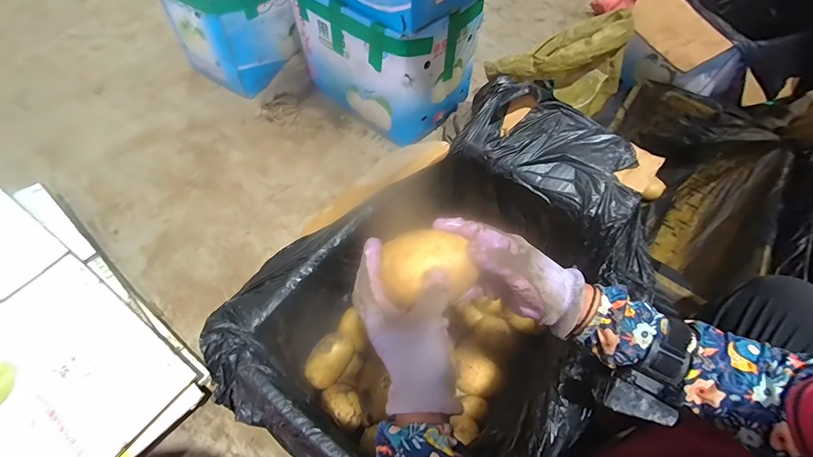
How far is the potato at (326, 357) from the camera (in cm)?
63.6
